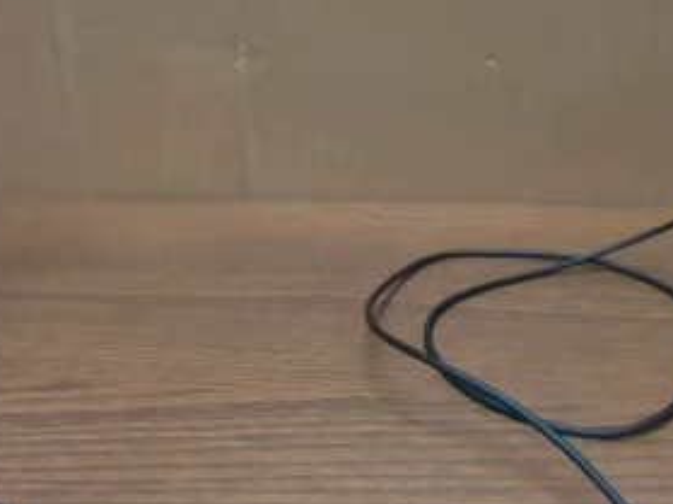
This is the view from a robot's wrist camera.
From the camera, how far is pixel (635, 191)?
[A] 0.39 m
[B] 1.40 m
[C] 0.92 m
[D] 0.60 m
[D]

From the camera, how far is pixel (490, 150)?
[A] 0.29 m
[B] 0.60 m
[B]

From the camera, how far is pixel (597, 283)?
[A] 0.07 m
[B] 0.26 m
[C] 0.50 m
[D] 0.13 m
[C]

